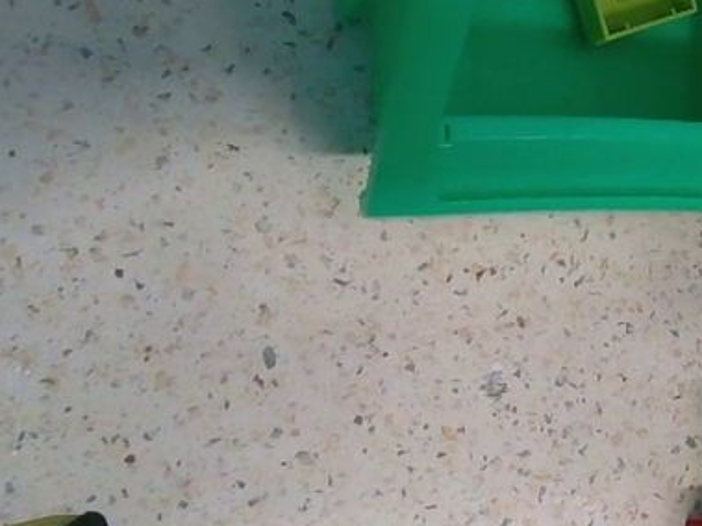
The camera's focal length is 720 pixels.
Point (484, 250) closer than 10 cm to the lens?
Nope
From the camera's point of view, is point (50, 112) more than 7.1 cm away?
Yep
depth from camera for point (180, 510)
Report lengths in centimetres. A rough figure will do. Answer in a sentence.
Point (180, 510) sits about 18 cm away.
Work out how far point (280, 23) is from the camera's viewpoint. Report lengths in centimetres. A rough figure will do. Answer in a sentence.
The camera is 19 cm from point (280, 23).
How much distance separates the camera from point (530, 434) in centimetres? A rough figure will do. Tell me briefly.
Roughly 21 cm from the viewpoint.
farther from camera: point (475, 154) or point (89, 317)? Answer in a sentence.
The more distant is point (89, 317).
